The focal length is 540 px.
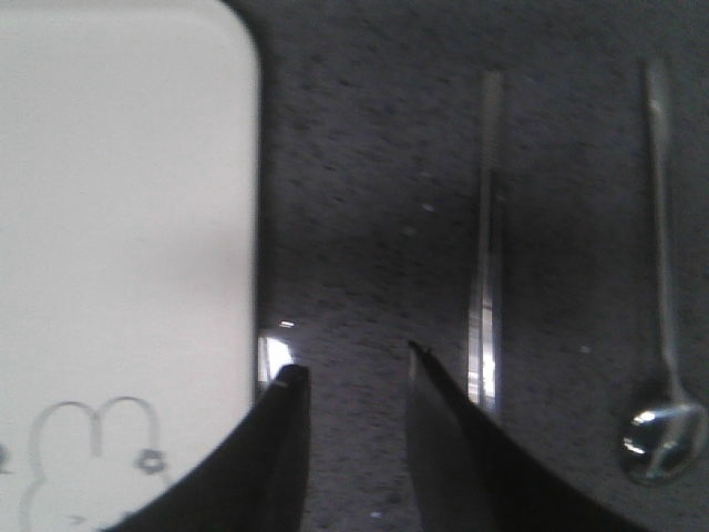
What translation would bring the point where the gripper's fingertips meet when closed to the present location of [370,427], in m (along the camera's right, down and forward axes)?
(0.005, 0.039, 0.108)

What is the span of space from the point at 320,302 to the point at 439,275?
0.050 m

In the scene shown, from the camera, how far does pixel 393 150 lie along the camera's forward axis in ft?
0.722

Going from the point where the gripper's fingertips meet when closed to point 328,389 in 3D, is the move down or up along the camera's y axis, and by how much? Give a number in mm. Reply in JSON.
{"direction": "down", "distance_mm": 24}

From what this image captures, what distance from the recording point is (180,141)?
0.213 m

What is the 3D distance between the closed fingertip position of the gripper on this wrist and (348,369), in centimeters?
10.8

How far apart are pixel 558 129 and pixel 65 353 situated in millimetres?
215

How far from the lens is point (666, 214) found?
227 millimetres

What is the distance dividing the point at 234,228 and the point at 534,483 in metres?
0.166

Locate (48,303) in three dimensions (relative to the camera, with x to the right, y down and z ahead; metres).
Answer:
(-0.117, 0.019, 0.213)

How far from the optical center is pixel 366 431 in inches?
8.84

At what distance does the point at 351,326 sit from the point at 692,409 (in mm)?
149

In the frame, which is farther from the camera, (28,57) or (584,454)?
(584,454)

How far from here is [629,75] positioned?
22.4cm

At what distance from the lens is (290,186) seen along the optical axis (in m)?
0.218

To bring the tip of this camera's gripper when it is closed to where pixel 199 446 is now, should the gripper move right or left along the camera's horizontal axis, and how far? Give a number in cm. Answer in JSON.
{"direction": "left", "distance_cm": 6.3}

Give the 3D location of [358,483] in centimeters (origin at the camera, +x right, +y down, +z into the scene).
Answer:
(0.3, 9.5, 22.5)

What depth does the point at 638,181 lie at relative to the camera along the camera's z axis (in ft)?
0.743

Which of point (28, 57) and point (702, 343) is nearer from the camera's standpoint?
point (28, 57)

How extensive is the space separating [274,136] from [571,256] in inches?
5.14

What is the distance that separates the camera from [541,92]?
223 millimetres

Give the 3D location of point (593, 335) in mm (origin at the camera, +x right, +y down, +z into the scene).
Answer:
(101, 34, 228)

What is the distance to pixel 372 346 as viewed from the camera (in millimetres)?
223

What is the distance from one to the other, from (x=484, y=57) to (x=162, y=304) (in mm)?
162
